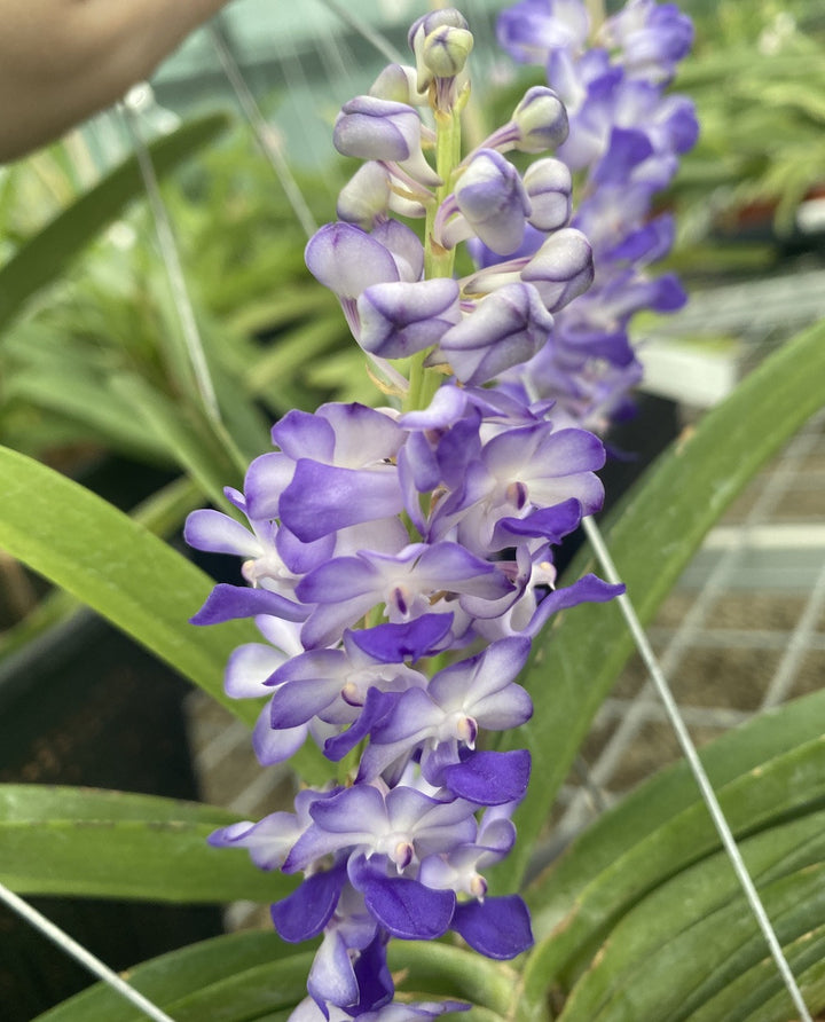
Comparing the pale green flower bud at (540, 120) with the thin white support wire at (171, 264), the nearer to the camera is the pale green flower bud.
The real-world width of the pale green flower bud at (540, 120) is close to 0.01 m.
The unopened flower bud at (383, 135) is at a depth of 0.26 m.
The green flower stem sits 0.27 m from the camera.
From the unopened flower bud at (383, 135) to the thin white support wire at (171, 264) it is 0.15 m.
